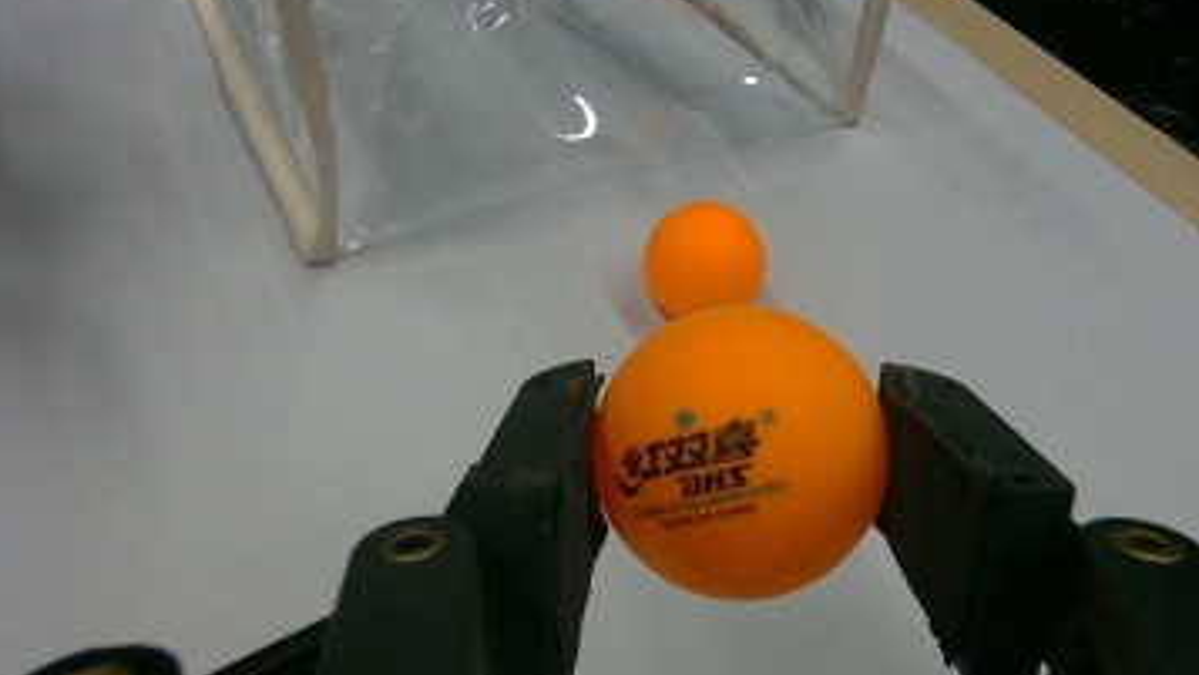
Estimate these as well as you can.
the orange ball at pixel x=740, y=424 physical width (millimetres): 31
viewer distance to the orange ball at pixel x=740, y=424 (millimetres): 71
